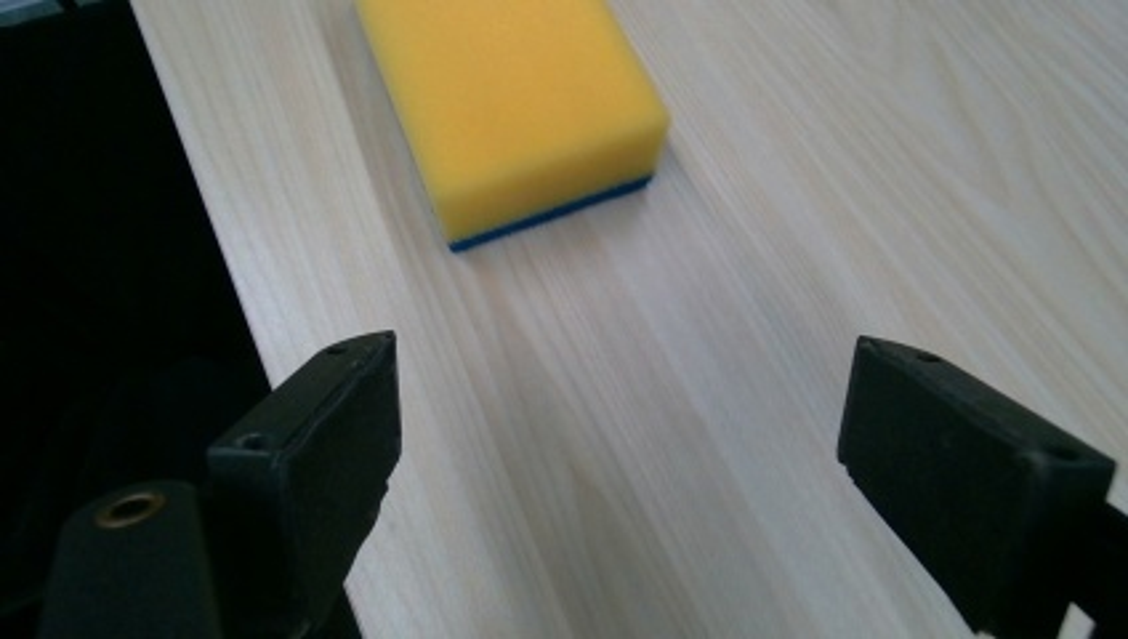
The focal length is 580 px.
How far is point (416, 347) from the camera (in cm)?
16.9
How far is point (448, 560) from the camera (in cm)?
15.3
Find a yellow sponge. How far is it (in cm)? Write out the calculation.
Location: (533, 118)
Endpoints: (405, 127), (628, 47)
Size in pixels = √((628 − 405)² + (127 − 47)²) = 237 px
Actual size ≈ 6.6 cm
Depth = focal length × actual size / size in pixels = 580 × 6.6 / 237 = 16.2 cm
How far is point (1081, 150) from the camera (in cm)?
20.1
